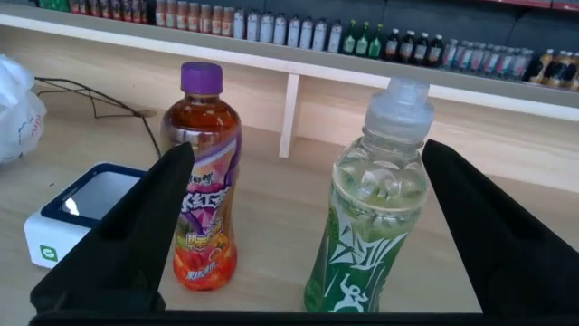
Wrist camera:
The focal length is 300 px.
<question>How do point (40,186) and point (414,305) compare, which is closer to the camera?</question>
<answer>Point (414,305) is nearer.</answer>
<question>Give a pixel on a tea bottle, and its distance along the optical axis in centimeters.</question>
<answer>(204,181), 21.7 cm</answer>
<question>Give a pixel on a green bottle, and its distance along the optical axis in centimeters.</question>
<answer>(367,225), 18.1 cm</answer>
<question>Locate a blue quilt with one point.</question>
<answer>There isn't a blue quilt in this view.</answer>
